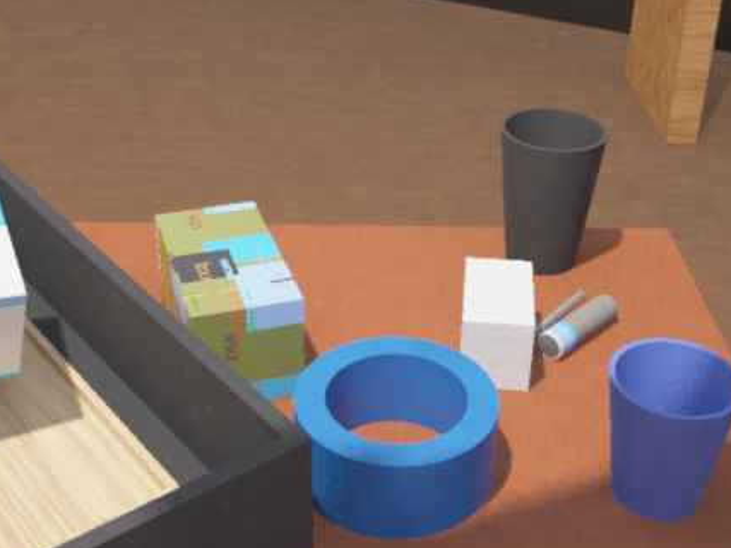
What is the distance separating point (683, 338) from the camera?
0.716 m

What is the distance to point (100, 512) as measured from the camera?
56.7 centimetres

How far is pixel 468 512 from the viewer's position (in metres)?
0.573

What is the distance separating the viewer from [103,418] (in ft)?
2.041

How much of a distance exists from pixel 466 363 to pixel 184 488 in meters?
0.189

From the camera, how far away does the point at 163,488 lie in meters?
0.578

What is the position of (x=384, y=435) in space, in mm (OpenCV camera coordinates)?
(11, 92, 630)

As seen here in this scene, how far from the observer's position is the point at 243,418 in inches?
21.33

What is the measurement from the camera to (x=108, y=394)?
65.3cm

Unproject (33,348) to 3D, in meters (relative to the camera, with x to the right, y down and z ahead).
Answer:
(-0.205, 0.046, 0.686)

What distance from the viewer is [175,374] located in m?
0.594

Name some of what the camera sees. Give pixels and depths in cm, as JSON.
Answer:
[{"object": "cup", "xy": [666, 444], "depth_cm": 53.9}, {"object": "battery", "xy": [577, 326], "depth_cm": 69.7}, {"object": "block", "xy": [499, 321], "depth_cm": 64.2}]
